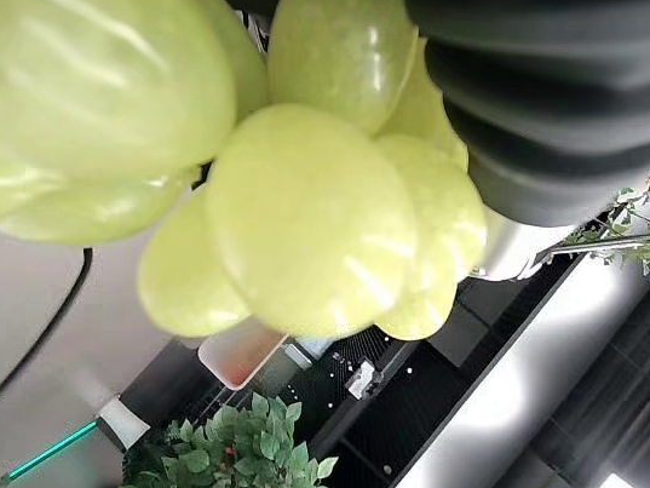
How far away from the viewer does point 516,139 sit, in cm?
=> Point 516,139 sits about 7.5 centimeters away.
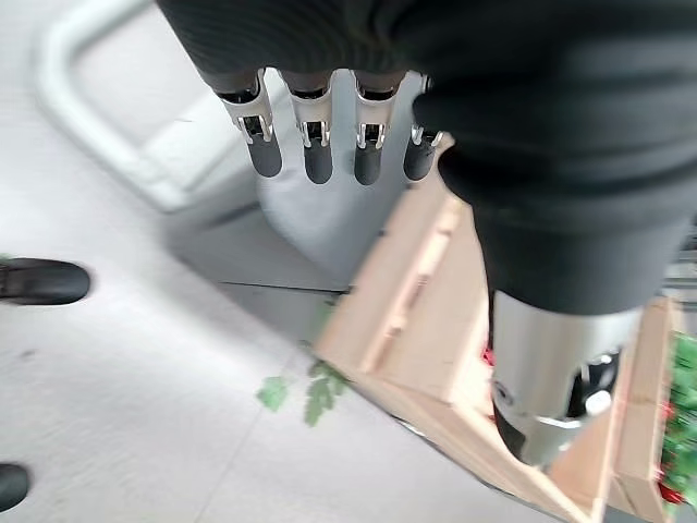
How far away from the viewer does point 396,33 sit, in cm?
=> Point 396,33 sits about 5.6 centimeters away.
